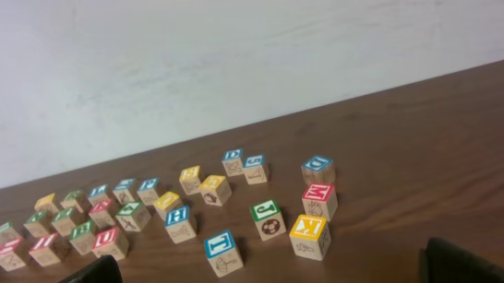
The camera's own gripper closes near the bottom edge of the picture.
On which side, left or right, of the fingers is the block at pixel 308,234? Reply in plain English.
Confirmed: right.
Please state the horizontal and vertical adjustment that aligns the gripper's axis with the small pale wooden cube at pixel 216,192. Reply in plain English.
The gripper should go 64 millimeters to the left and 131 millimeters down.
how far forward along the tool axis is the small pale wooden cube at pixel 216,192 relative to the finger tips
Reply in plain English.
It's 281 millimeters.
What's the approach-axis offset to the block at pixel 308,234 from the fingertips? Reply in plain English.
It's 163 millimeters.
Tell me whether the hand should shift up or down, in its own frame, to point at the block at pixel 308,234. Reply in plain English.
In the gripper frame, the vertical direction toward the block at pixel 308,234 is down.
